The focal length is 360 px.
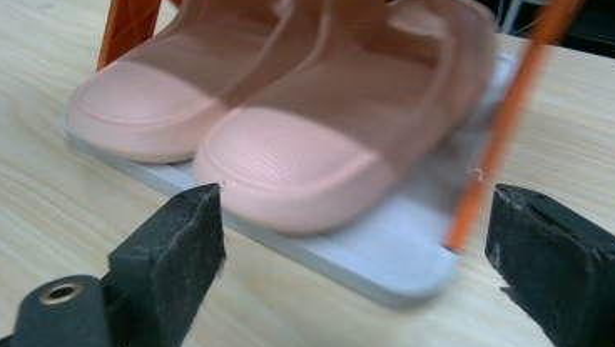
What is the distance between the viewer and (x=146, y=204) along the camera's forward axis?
18.9 cm

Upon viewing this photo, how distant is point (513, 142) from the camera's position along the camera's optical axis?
0.755 feet

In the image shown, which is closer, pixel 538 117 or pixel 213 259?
pixel 213 259

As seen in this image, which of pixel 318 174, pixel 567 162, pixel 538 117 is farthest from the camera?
pixel 538 117

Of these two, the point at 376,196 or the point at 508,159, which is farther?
the point at 508,159

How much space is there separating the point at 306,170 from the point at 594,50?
3.706ft

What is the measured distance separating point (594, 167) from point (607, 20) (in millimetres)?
1084

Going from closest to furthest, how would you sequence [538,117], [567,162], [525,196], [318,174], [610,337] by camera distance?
[610,337]
[525,196]
[318,174]
[567,162]
[538,117]

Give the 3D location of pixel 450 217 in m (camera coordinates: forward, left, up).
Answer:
(0.165, -0.066, -0.021)

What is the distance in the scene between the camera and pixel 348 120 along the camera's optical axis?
172 millimetres

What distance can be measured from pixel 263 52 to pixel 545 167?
185mm

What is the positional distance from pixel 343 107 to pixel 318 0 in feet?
0.305

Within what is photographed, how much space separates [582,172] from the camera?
209mm

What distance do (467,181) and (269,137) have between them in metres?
0.103

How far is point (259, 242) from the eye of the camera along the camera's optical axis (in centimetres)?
16.9

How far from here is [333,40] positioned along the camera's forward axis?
0.747ft

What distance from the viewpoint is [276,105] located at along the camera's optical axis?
0.584 ft

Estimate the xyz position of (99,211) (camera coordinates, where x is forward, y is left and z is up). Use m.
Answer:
(0.186, 0.105, -0.019)

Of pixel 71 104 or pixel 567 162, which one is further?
pixel 567 162

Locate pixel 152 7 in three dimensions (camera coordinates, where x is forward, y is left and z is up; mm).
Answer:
(249, 103, 112)

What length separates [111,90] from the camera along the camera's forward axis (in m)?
0.191

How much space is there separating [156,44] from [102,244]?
0.430 feet

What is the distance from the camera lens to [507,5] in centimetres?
171.7
